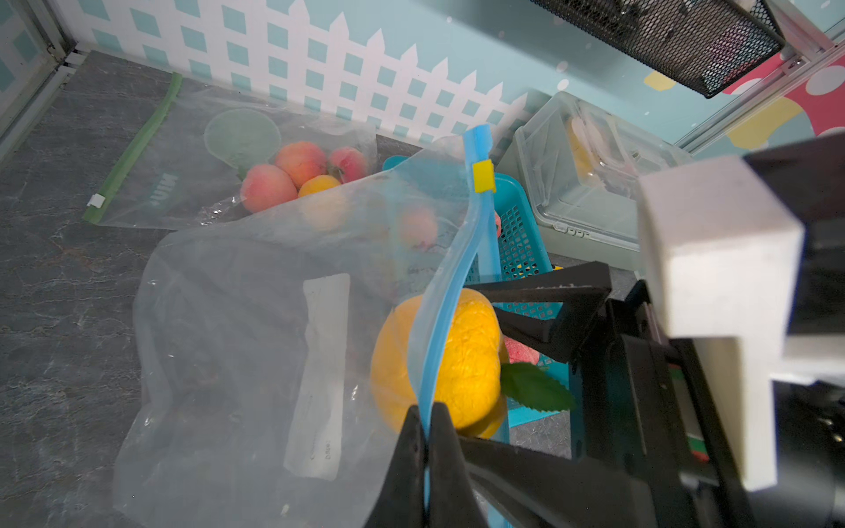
- Do you know how wide the peach at 300,158 is in inches?
- Somewhere near 2.5 inches.
- For this image, determine the depth of the peach at 300,158. Use inches.
- It's roughly 17.0 inches from the lens.
